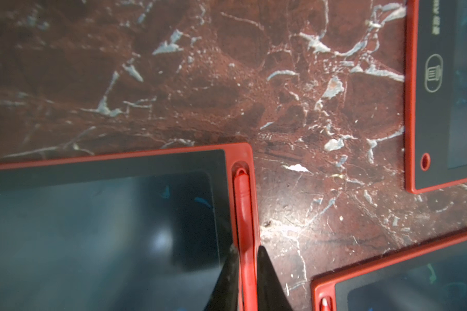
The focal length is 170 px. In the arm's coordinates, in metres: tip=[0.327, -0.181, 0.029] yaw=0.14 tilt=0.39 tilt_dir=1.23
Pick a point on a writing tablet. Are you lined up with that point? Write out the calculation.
Writing tablet: pixel (79, 229)
Going straight down, the gripper lands at: (244, 244)
Error right in the image ≈ -0.086 m
Error up in the image ≈ 0.016 m
Image right, in the arm's axes = (cos(yaw), sin(yaw)) = (cos(0.14), sin(0.14)) = (0.990, 0.140)
Image up, in the arm's axes = (-sin(yaw), cos(yaw)) = (-0.140, 0.990)
Move = error right × image right + error up × image up = -0.086 × (0.990, 0.140) + 0.016 × (-0.140, 0.990) = (-0.087, 0.004) m
Goal = tip + move = (0.327, -0.181) + (-0.087, 0.004) = (0.240, -0.177) m
Distance to move = √((-0.087)² + 0.004²) = 0.087 m
Lined up (within 0.02 m)? 0.087 ≥ 0.02, so no
